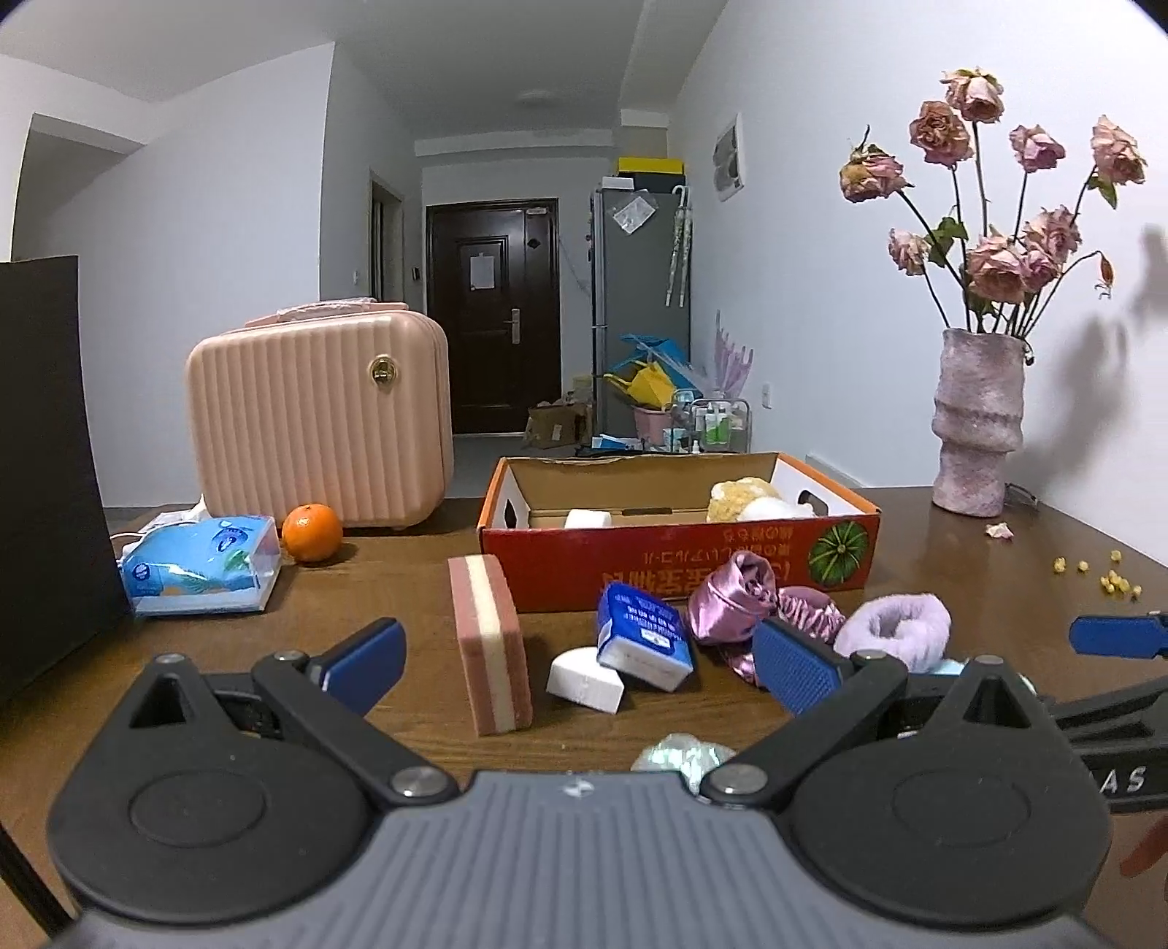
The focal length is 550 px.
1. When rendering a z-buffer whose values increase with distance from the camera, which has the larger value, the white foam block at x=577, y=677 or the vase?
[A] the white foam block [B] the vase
[B]
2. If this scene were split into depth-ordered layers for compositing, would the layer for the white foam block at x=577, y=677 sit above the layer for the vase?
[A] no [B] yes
[B]
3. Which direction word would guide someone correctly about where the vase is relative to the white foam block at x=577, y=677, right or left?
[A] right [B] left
[A]
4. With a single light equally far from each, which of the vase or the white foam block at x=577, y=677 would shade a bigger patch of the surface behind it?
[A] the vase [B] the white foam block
[A]
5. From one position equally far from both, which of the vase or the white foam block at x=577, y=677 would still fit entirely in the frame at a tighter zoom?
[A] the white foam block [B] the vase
[A]
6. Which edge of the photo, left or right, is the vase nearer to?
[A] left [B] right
[B]
